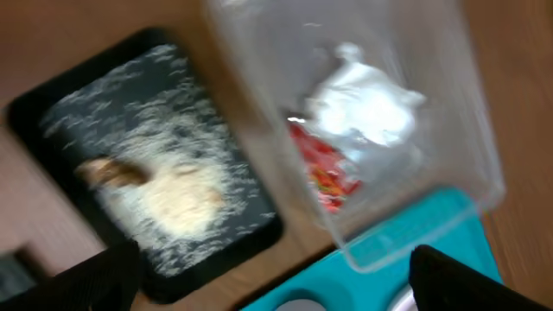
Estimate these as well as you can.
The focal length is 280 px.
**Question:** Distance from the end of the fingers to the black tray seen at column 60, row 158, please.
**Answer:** About 323 millimetres.

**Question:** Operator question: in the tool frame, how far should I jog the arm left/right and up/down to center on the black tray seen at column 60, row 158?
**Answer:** Left 241 millimetres / down 66 millimetres.

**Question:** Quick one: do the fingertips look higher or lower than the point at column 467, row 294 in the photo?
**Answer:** Higher.

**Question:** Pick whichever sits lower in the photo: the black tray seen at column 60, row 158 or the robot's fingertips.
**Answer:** The robot's fingertips.

